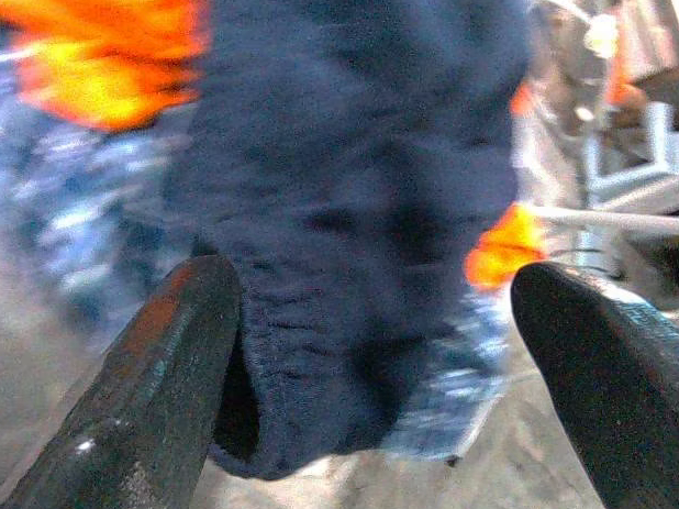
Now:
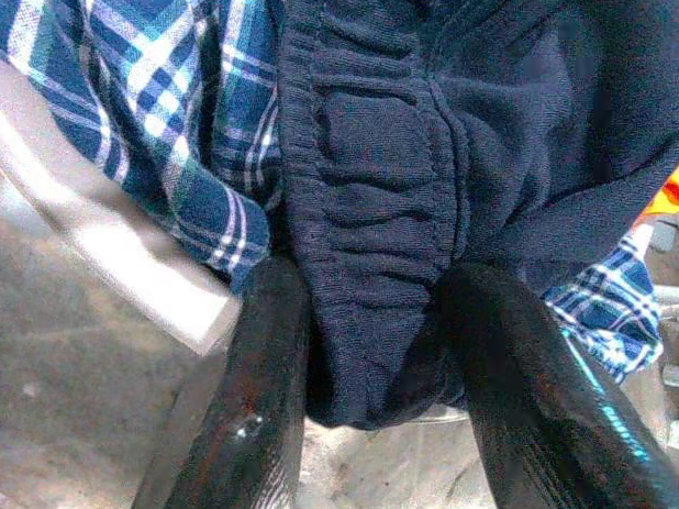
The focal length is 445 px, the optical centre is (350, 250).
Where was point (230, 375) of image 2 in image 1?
on the gripper
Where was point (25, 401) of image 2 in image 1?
out of view
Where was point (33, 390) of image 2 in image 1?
out of view
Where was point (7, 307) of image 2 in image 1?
out of view
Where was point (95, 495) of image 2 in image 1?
out of view
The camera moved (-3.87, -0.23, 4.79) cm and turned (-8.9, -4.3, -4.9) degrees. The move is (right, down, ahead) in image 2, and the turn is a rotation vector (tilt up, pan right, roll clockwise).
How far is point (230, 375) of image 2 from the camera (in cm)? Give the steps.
In image 1: it moves with the camera, so can't triangulate
Estimated depth ≈ 6.0 cm
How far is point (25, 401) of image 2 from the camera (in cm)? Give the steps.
In image 1: out of view, so can't triangulate
Estimated depth ≈ 56.2 cm
